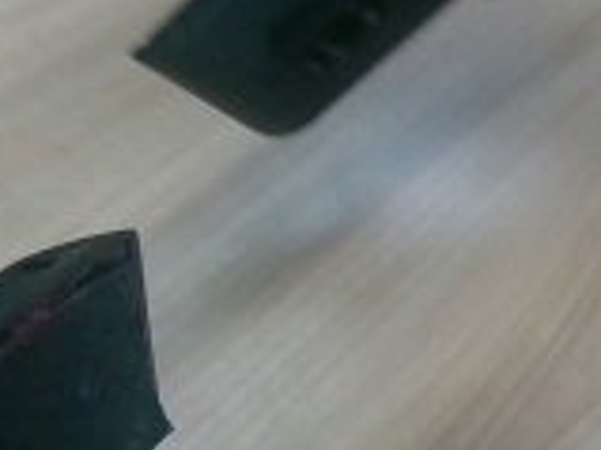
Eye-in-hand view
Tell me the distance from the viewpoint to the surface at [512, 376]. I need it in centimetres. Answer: 21.1 centimetres
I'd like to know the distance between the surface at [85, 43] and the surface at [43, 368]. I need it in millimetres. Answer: 213 millimetres
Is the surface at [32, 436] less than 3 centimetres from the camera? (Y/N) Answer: N
